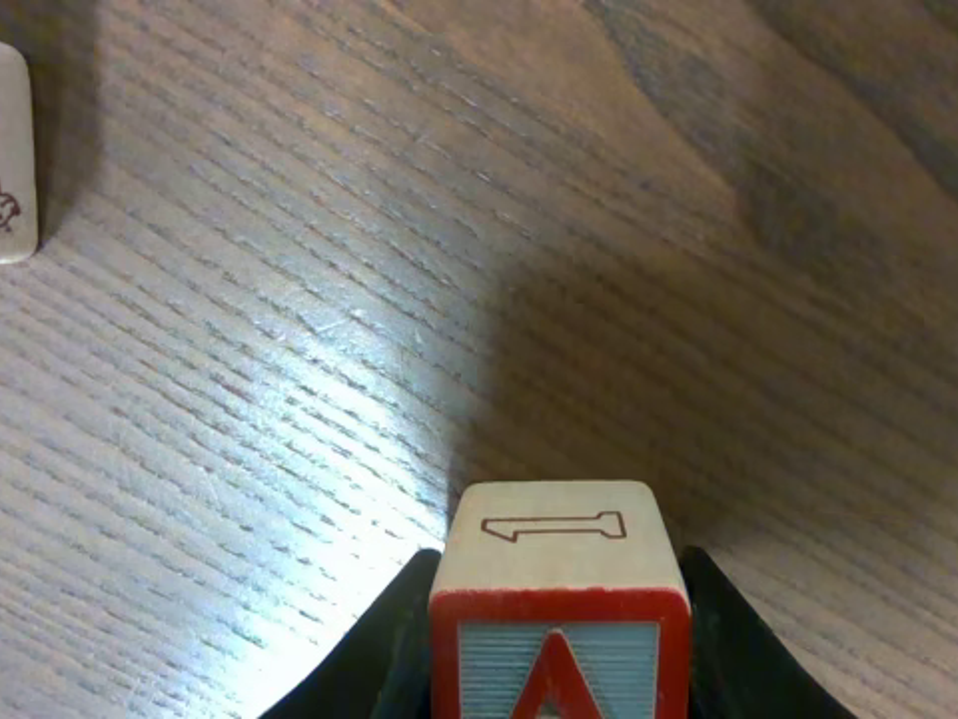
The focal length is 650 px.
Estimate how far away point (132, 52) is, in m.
0.09
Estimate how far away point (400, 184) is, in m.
0.09
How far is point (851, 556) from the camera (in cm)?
10.4
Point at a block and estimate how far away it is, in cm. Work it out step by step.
Pixel: (561, 610)
Endpoints: (430, 600), (687, 600)
Size in pixels = 687 - 430 = 257 px
True size ~ 2.8 cm
Depth = focal length * true size / size in pixels = 650 * 2.8 / 257 = 7.1 cm
